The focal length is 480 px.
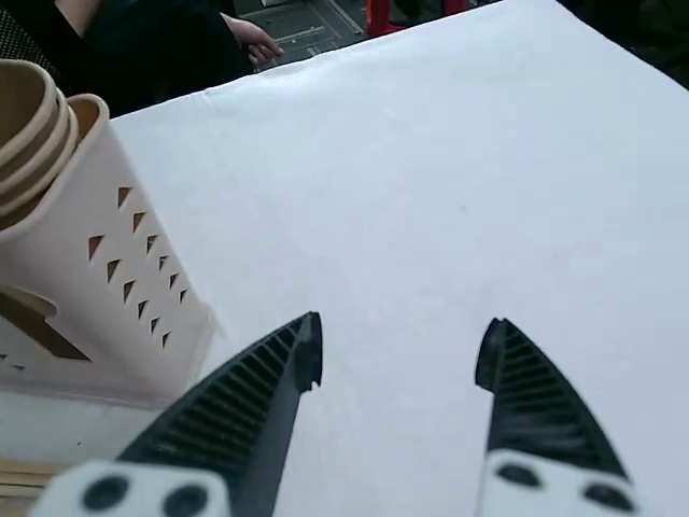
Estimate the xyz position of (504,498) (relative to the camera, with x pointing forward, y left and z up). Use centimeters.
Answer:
(7.2, -2.2, -3.5)

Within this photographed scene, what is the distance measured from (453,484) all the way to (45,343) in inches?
8.16

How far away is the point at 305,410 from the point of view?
276mm

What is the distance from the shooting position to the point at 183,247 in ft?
1.147

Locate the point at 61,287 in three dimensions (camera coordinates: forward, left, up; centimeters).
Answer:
(17.6, 10.5, -1.0)

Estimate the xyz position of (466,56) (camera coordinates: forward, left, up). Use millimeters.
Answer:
(473, -110, 196)

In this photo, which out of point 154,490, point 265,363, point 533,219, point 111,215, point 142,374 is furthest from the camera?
point 533,219

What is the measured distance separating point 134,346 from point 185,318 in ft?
0.142

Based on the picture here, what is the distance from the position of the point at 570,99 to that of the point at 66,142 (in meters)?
0.402

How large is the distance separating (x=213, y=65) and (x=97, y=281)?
0.612 m

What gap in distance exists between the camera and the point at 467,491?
24.9 centimetres

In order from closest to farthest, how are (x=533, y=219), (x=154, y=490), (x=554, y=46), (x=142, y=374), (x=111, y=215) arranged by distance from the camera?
(x=154, y=490)
(x=111, y=215)
(x=142, y=374)
(x=533, y=219)
(x=554, y=46)

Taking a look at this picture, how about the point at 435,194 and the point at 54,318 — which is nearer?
the point at 54,318

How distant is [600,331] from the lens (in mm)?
297

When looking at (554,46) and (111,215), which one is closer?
(111,215)

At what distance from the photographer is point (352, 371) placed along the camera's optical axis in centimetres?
28.9

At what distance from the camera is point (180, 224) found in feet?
1.186

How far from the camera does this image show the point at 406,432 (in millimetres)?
267

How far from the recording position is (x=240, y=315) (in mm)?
314

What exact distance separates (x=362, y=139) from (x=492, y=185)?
11.5cm

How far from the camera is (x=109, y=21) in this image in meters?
0.583

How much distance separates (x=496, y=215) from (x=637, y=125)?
0.162 metres

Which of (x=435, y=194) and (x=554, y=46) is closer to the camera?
(x=435, y=194)
